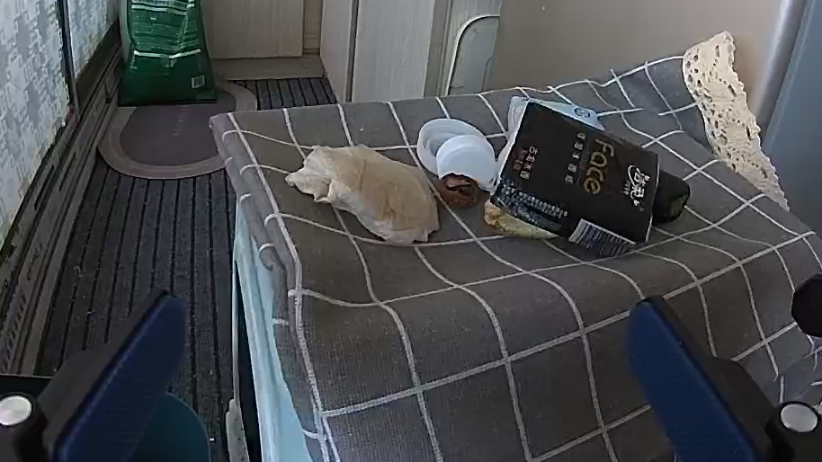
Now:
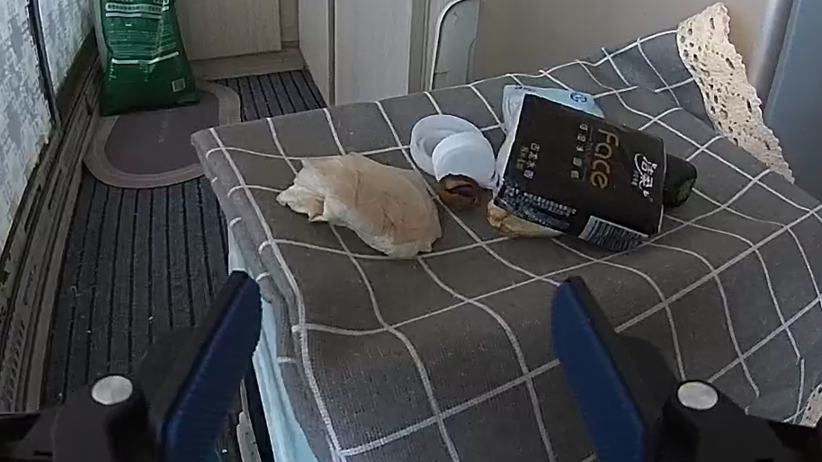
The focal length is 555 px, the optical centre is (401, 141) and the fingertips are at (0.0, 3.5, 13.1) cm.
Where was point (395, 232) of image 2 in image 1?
[394, 218]
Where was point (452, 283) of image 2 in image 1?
[444, 271]
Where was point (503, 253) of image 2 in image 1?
[495, 249]
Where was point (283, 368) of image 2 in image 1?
[276, 328]
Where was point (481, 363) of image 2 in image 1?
[463, 343]
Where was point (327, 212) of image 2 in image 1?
[332, 194]
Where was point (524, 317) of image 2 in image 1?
[508, 305]
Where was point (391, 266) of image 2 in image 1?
[388, 250]
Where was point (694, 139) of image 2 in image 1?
[692, 161]
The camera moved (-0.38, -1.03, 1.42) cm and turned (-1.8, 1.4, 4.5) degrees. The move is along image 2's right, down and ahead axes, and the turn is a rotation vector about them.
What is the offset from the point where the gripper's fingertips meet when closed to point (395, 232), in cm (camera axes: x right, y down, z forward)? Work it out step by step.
Match in image 1: (394, 218)
Lens distortion: small
With the camera's turn undone = (394, 218) rotated by (1.8, -1.4, -4.5) degrees = (386, 201)
Disparity in y = 201 - 232 = -31 px
Pixels from centre = 201 - 141 = 60 px
Depth = (focal length × move down - pixels from centre × move ahead) / disparity = (555 × (-1.03) - 60 × 1.42) / (-31) = (-571.65 - 85.2) / (-31) = -656.85 / (-31) = 21.2 cm
Right of the camera = (x - centre x) × depth / focal length = (395 - 401) × 21.2 / 555 = -0.2 cm
Down from the camera = (y - centre y) × depth / focal length = (232 - 141) × 21.2 / 555 = 3.5 cm
From the fingertips = (right, down, depth) - fingertips = (-0.2, 3.5, 21.2) - (0.0, 3.5, 13.1) = (-0.2, 0.0, 8.1) cm
If I closed now, would that point be between the fingertips? no
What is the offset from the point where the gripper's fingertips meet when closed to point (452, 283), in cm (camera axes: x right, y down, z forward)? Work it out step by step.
Match in image 1: (444, 271)
Lens distortion: small
With the camera's turn undone = (444, 271) rotated by (1.8, -1.4, -4.5) degrees = (439, 249)
Disparity in y = 249 - 283 = -34 px
Pixels from centre = 249 - 141 = 108 px
Depth = (focal length × move down - pixels from centre × move ahead) / disparity = (555 × (-1.03) - 108 × 1.42) / (-34) = (-571.65 - 153.36) / (-34) = -725.01 / (-34) = 21.3 cm
Right of the camera ≈ 2.0 cm
Down from the camera ≈ 5.6 cm
From the fingertips = (right, down, depth) - fingertips = (2.0, 5.6, 21.3) - (0.0, 3.5, 13.1) = (2.0, 2.1, 8.2) cm
If I closed now, would that point be between the fingertips? no
